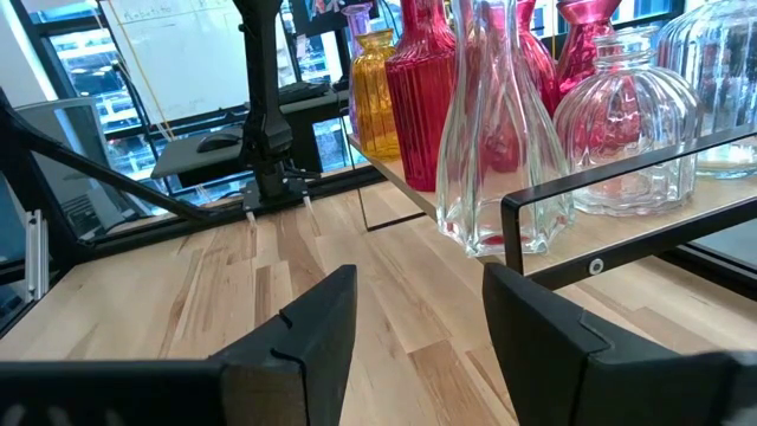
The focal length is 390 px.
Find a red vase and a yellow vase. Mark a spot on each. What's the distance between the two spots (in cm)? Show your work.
Red vase: at (421, 63), depth ≈ 23.4 cm
Yellow vase: at (380, 143), depth ≈ 36.5 cm
Difference in the image plane ≈ 3.7 cm
Depth difference = 36.5 − 23.4 = 13.1 cm
Distance = √(difference in the image plane² + depth difference²) = √(3.7² + 13.1²) = 13.6 cm
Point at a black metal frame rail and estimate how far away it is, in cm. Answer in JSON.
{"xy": [653, 243], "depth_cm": 16.7}
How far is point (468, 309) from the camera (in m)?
0.371
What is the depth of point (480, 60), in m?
0.166
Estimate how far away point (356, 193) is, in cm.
74.5
